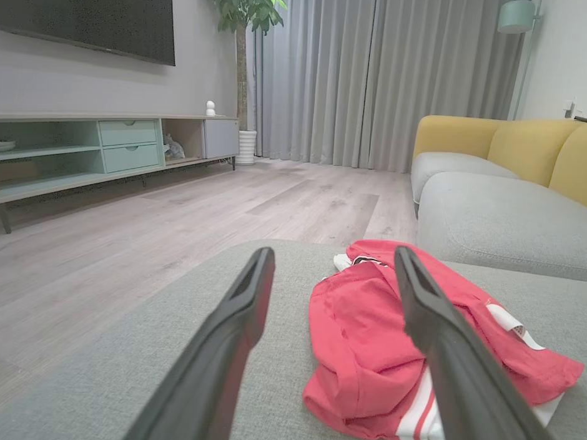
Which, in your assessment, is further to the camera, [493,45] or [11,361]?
[493,45]

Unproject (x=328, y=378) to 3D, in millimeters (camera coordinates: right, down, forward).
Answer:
(23, 107, 199)

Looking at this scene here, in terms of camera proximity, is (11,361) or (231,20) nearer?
(11,361)

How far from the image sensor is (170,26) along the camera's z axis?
2.390m

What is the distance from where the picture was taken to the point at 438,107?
125.38 inches

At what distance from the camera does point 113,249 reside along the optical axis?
133.3 centimetres

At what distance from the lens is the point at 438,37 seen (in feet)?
9.888

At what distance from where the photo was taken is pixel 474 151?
7.986ft

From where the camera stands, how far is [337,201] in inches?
84.84

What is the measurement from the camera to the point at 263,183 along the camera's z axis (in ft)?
8.479

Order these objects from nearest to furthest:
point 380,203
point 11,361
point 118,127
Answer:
point 11,361
point 118,127
point 380,203

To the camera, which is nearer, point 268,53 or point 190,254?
point 190,254

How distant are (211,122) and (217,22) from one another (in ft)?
3.838

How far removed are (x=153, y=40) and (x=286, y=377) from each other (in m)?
2.648

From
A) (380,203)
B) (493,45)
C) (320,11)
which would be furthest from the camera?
(320,11)

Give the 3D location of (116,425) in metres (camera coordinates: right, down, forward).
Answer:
(-0.123, 0.144, 0.216)

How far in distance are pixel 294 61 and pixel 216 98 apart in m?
1.058

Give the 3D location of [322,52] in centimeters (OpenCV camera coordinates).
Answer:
(33.1, -187.3, 343.7)

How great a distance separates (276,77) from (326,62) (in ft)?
2.044

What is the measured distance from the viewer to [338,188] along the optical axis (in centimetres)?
254.5

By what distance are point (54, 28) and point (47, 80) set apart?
0.274 metres

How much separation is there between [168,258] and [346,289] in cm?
111.7

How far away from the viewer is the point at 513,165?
179.0 centimetres
